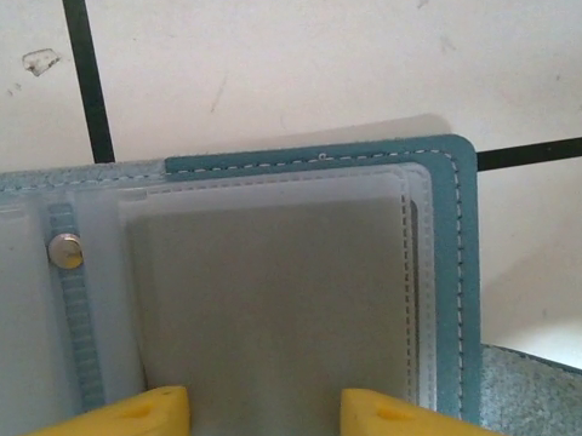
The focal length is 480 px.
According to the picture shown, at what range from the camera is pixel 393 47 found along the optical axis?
0.309ft

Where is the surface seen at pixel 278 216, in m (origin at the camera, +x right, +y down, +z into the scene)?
(-0.002, 0.000, 0.089)

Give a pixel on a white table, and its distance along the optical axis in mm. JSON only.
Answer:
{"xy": [296, 52], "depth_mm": 92}

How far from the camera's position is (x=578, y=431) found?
0.10 metres

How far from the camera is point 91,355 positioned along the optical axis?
8.7 centimetres

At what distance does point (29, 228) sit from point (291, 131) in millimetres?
52

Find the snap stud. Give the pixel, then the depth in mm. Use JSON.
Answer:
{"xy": [64, 250], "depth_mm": 84}

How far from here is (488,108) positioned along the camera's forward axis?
0.324ft

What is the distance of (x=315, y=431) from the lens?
96 mm

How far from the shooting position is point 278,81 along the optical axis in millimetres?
92

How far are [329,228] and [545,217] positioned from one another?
0.158 ft

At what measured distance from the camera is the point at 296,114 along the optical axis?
93mm

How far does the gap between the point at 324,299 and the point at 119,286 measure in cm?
3.9

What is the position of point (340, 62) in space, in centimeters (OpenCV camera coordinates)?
(0.9, -3.0, 9.3)

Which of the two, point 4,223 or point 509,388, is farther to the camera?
point 509,388

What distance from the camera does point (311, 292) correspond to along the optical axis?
0.09m

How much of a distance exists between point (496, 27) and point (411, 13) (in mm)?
17

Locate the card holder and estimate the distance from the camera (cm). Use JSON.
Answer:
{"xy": [466, 307], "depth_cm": 9.8}

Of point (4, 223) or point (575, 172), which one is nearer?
point (4, 223)
